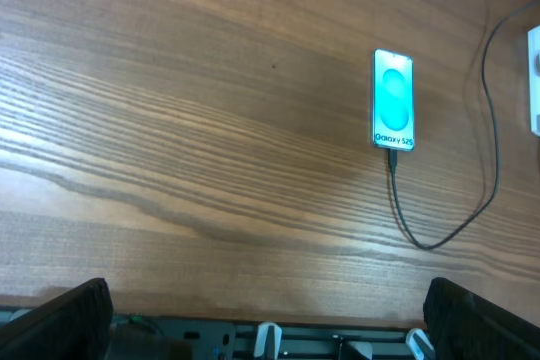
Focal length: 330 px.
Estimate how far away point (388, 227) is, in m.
0.441
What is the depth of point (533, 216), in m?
0.542
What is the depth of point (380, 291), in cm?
42.5
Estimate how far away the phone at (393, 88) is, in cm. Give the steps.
Physical span: about 14.4 cm
Edge pixels: (393, 52), (393, 148)
Apparent span = 148 - 52 = 96 px
Distance from the camera = focal length * physical span / apparent span = 330 * 14.4 / 96 = 49.5 cm
